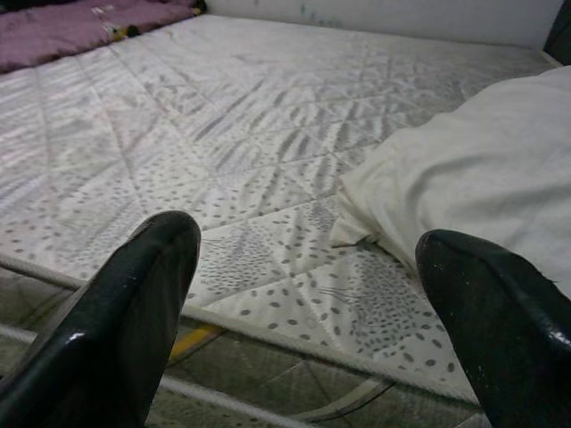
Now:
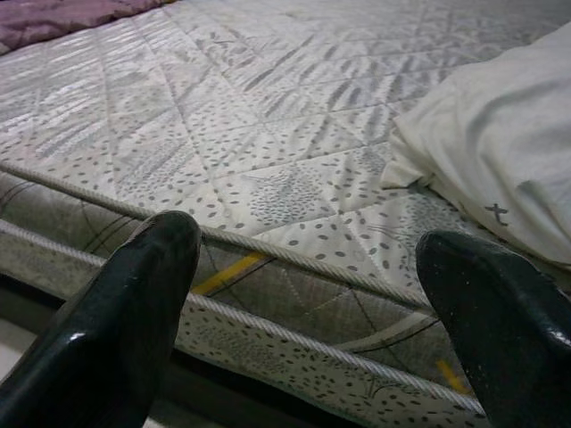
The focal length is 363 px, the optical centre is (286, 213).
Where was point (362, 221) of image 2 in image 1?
[313, 284]
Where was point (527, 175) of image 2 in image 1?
hidden
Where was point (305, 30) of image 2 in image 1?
[255, 74]
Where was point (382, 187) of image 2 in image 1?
[331, 246]
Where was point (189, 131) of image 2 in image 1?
[137, 188]
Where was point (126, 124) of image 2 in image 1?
[68, 180]
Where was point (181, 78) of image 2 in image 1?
[128, 126]
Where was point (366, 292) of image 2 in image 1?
[319, 363]
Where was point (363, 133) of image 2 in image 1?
[312, 186]
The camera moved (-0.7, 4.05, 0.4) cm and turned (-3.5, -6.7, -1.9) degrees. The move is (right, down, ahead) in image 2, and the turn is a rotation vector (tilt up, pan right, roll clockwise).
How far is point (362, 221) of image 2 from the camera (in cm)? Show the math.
Same point in image 1: (313, 284)
Lens distortion: small
Without the rotation = (313, 284) rotated by (3.5, 6.7, 1.9) degrees = (354, 264)
Parallax in y = 264 - 221 = 43 px
Pixels from centre = 264 - 213 = 51 px
Depth = (focal length * move down - pixels from centre * move ahead) / parallax = (363 * 4.05 - 51 * 0.4) / 43 = (1470.15 - 20.4) / 43 = 1449.75 / 43 = 33.7 cm
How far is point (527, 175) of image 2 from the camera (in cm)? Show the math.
Same point in image 1: hidden, so can't triangulate
Depth by eye ≈ 26.1 cm
